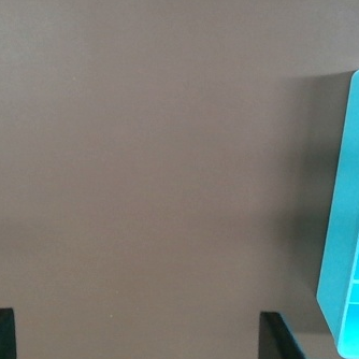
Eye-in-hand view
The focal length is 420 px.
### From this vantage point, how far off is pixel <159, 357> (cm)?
57.5 cm

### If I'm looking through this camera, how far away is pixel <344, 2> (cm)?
47.4 cm

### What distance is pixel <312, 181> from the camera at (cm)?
52.1 cm

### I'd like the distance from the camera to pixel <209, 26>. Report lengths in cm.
47.6 cm

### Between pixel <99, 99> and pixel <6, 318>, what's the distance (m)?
0.379 m

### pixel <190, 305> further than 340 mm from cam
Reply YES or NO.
YES

